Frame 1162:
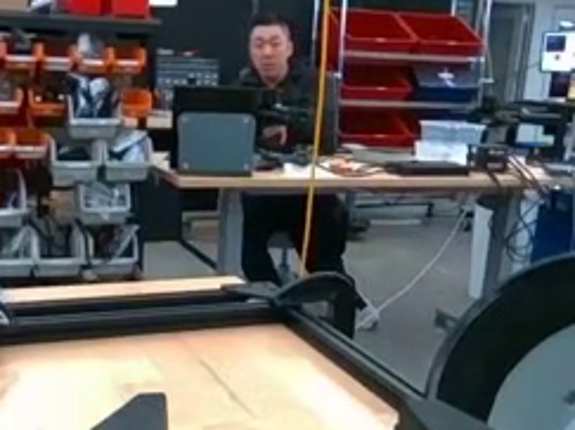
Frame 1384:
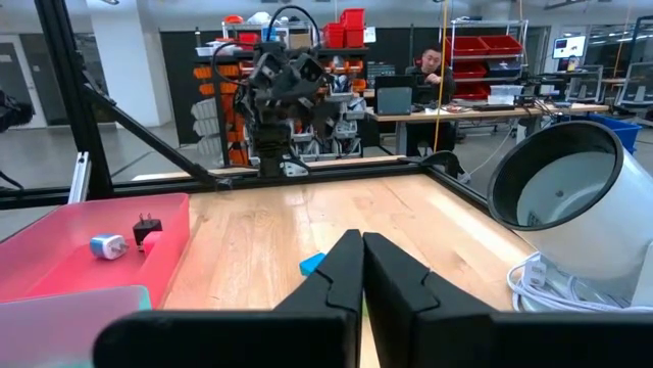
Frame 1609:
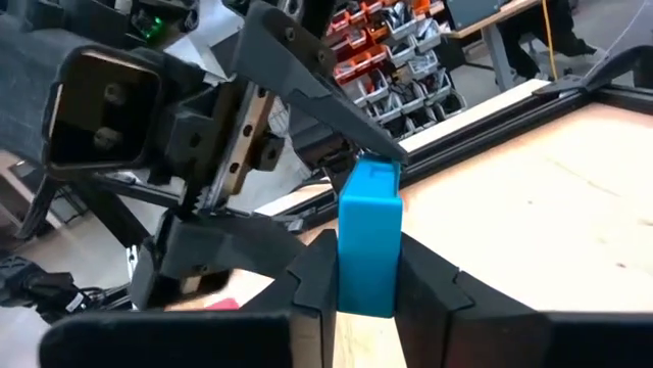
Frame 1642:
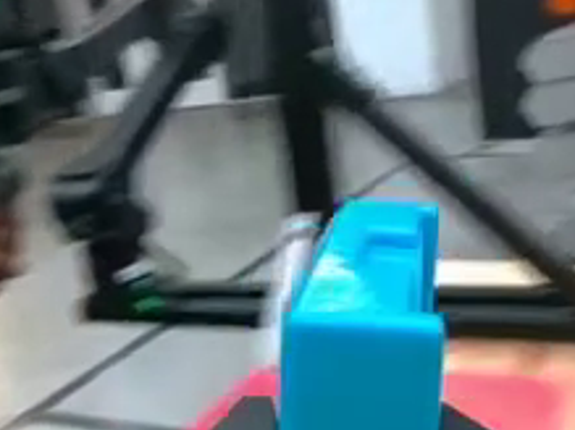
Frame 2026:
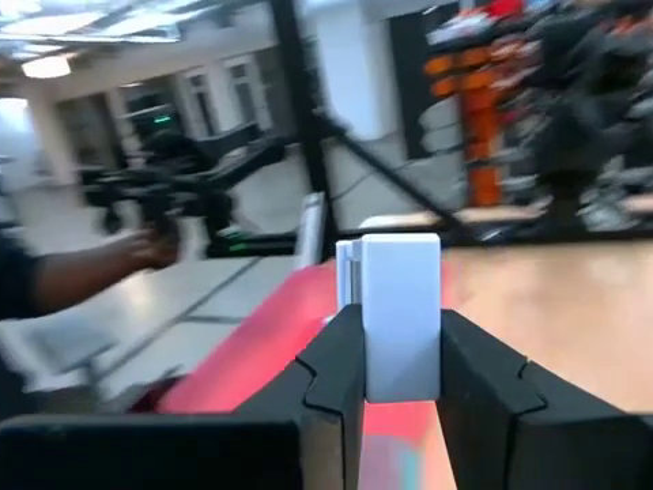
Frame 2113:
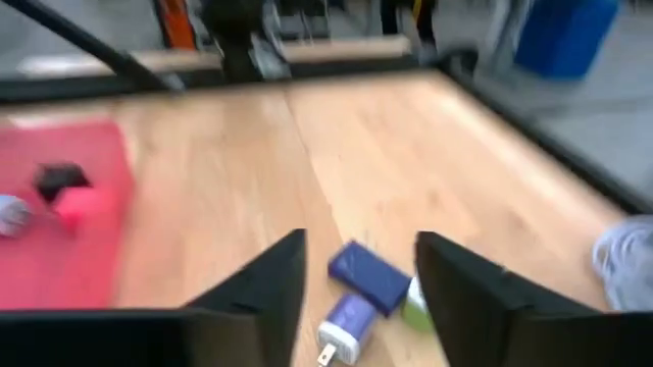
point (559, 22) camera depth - 2.41 m
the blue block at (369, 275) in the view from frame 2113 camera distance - 0.26 m
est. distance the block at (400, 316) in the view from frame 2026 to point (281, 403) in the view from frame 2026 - 0.03 m
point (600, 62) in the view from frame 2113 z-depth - 3.04 m
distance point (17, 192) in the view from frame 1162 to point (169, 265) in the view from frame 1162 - 1.16 m
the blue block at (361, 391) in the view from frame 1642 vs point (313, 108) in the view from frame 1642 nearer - The blue block at (361, 391) in the view from frame 1642
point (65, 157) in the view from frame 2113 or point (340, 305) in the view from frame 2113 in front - Point (340, 305) in the view from frame 2113
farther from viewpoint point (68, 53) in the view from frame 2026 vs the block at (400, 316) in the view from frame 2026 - Point (68, 53) in the view from frame 2026
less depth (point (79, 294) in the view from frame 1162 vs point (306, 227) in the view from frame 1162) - Point (79, 294) in the view from frame 1162
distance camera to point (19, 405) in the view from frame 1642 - 2.72 m
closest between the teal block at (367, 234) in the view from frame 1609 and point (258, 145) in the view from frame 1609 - The teal block at (367, 234) in the view from frame 1609
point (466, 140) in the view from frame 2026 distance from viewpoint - 2.48 m
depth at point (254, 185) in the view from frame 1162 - 2.26 m
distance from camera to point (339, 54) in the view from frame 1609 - 2.00 m
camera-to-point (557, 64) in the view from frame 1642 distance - 2.57 m
